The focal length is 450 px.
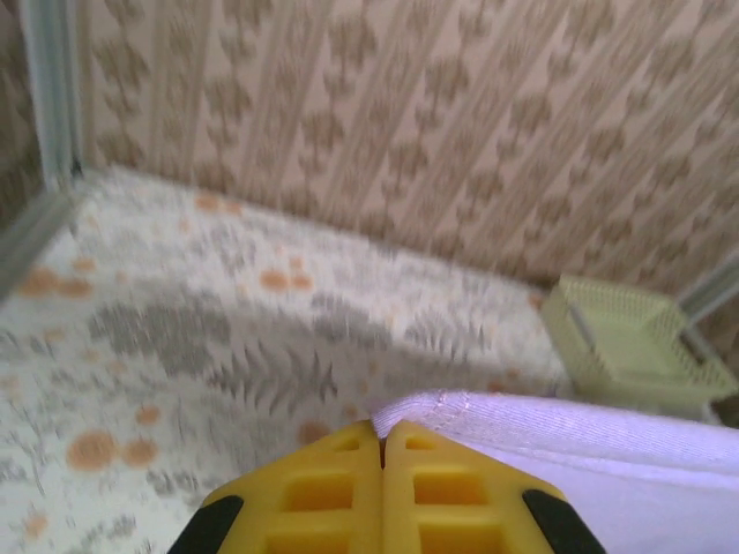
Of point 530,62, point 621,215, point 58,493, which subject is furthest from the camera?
point 621,215

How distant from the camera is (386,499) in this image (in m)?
0.06

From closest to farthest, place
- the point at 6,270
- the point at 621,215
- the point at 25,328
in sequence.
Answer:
the point at 25,328
the point at 6,270
the point at 621,215

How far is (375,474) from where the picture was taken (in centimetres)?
7.0

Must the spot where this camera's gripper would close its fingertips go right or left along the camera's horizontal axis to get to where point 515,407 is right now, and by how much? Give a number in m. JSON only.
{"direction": "right", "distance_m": 0.030}

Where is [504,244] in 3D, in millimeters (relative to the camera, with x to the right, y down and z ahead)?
(244, -63, 841)

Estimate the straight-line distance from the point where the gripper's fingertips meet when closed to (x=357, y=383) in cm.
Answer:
49.5

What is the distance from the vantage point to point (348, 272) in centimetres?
71.8

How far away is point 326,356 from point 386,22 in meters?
0.44

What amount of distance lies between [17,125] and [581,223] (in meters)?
0.87

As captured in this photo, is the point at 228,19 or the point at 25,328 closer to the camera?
the point at 25,328

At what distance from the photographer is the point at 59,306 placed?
0.50 meters

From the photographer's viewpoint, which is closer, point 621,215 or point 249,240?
point 249,240

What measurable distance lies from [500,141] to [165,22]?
19.48 inches

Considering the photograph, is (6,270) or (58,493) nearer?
(58,493)

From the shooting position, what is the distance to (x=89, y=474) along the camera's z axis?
0.40 m

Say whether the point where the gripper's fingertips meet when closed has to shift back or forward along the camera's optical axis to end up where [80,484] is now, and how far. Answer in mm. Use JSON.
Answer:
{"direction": "forward", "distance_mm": 299}

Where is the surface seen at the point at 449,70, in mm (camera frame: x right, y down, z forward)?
(106, -288, 623)

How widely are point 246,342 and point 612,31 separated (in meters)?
0.63

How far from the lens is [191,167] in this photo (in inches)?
28.11

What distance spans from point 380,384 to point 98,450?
0.32 metres

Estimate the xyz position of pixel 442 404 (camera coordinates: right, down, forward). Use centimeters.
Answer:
(1.5, 2.7, 9.4)

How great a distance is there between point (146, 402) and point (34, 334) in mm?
140

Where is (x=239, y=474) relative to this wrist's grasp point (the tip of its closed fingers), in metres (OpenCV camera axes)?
(-0.136, 0.163, 0.354)

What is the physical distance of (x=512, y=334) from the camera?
0.77m

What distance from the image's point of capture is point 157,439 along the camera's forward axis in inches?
17.43

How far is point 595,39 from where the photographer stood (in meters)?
0.60
